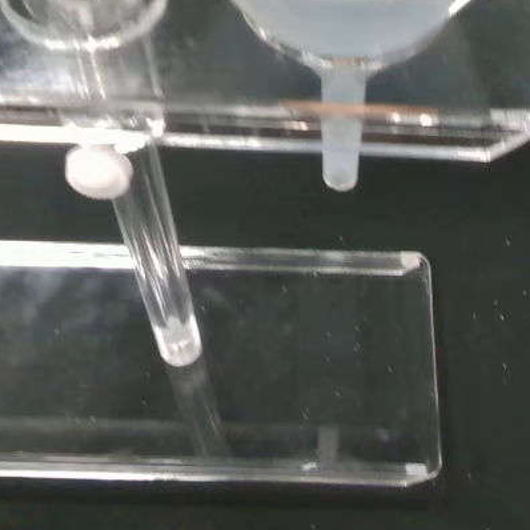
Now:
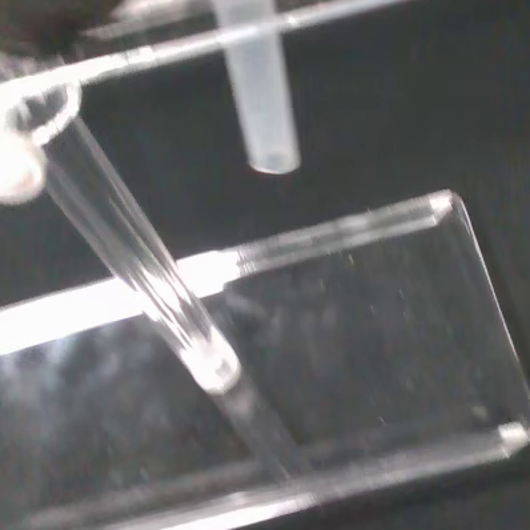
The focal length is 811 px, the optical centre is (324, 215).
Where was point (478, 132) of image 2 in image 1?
[457, 201]
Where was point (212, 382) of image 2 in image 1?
[172, 356]
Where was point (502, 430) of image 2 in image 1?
[408, 466]
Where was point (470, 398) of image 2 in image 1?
[389, 431]
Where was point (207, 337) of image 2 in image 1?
[182, 319]
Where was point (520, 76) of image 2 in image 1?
[505, 162]
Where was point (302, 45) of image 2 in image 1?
hidden
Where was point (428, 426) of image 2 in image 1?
[347, 445]
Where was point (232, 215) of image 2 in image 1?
[225, 211]
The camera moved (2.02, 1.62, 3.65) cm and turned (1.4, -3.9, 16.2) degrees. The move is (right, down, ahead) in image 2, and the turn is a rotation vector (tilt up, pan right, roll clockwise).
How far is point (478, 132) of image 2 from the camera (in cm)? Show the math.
Match in image 1: (457, 201)
Lens distortion: small
With the camera's turn undone = (457, 201) rotated by (-1.4, 3.9, -16.2) degrees = (507, 176)
Shift in y = 176 − 132 = 44 px
Pixels from centre = 176 − 215 = -39 px
Depth = (focal length × move down − pixels from centre × move ahead) ÷ shift = (811 × 1.62 − (-39) × 3.65) ÷ 44 = (1313.82 − (-142.35)) ÷ 44 = 1456.17 ÷ 44 = 33.1 cm
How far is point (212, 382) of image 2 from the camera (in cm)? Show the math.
Match in image 1: (172, 356)
Lens distortion: small
With the camera's turn undone = (172, 356) rotated by (-1.4, 3.9, -16.2) degrees = (275, 404)
Shift in x = 275 − 212 = 63 px
Pixels from centre = 275 − 324 = -49 px
Depth = (focal length × move right − pixels from centre × move ahead) ÷ shift = (811 × 2.02 − (-49) × 3.65) ÷ 63 = (1638.22 − (-178.85)) ÷ 63 = 1817.07 ÷ 63 = 28.8 cm
